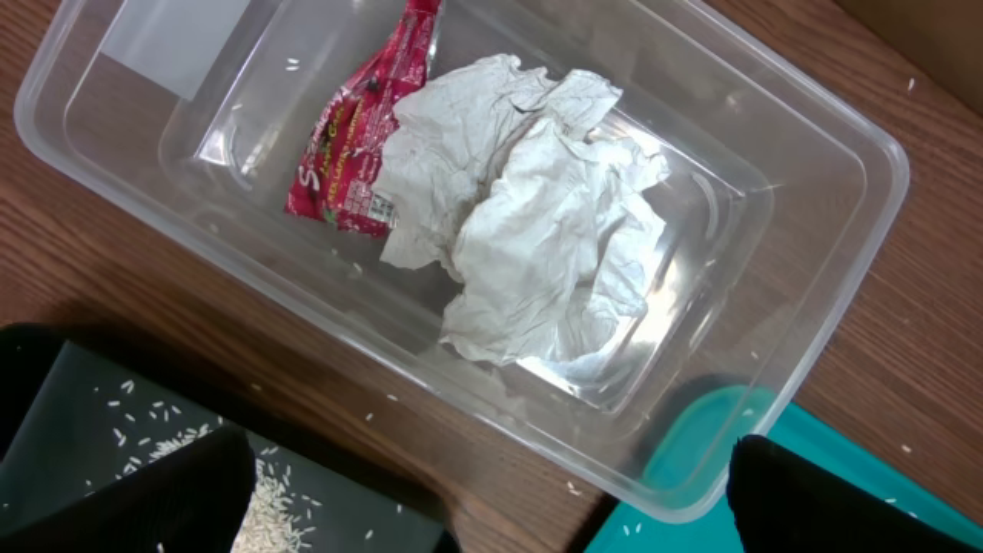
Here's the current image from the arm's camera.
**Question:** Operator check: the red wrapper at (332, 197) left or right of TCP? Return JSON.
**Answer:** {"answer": "left"}

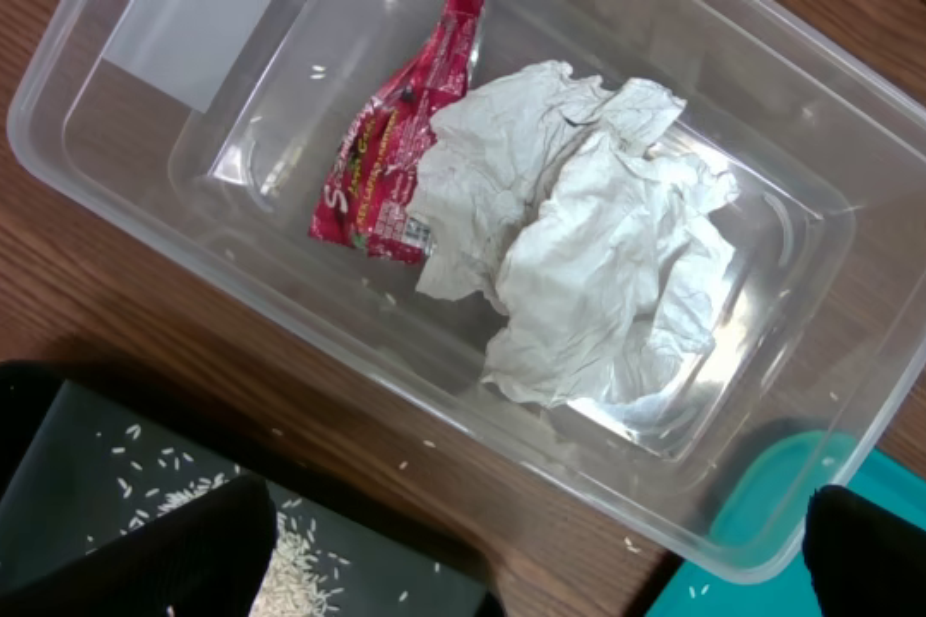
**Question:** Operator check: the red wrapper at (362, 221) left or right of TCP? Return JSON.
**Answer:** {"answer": "left"}

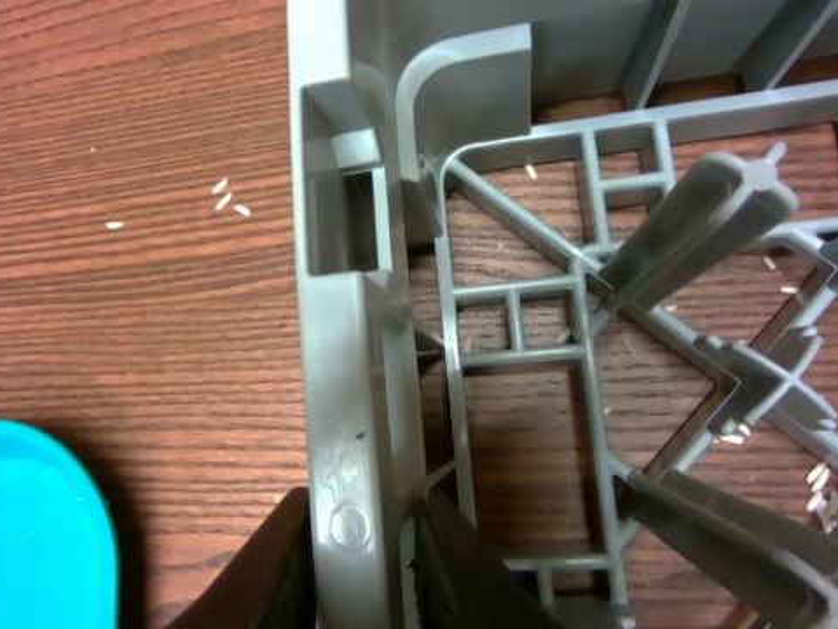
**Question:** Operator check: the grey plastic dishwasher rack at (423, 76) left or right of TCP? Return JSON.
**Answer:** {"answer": "right"}

